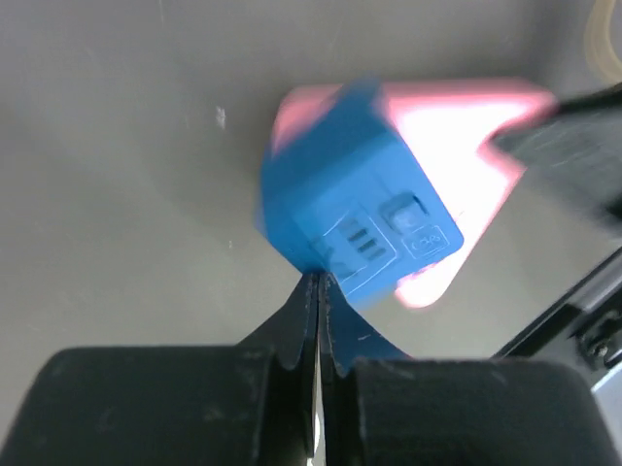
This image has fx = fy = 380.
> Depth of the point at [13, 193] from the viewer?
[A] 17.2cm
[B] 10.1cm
A
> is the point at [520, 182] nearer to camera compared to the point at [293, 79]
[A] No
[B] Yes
A
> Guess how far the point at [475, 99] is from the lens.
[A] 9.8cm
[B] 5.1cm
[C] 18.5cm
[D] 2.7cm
C
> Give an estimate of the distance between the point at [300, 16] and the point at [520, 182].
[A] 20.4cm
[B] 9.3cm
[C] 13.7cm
A
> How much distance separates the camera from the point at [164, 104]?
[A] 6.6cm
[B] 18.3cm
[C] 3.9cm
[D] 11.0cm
B
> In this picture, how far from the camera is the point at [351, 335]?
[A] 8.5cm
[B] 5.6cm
A
